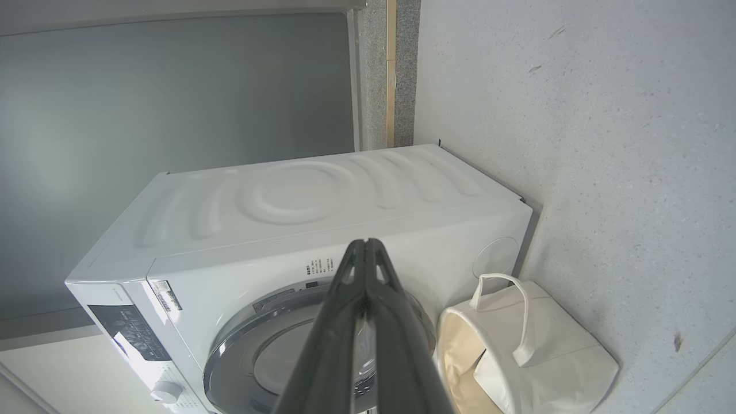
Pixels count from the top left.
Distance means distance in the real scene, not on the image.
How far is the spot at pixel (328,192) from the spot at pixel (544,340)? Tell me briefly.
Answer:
Roughly 480 mm.
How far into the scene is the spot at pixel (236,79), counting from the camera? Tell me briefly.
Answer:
Approximately 1075 mm.
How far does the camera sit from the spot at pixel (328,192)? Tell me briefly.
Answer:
601 mm, roughly.
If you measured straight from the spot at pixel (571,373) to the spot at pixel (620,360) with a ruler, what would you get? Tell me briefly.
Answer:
Looks like 93 mm.
